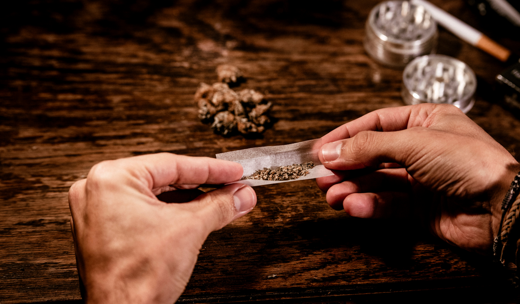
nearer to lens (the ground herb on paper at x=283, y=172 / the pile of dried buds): ground herb on paper
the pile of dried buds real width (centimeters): 5.8
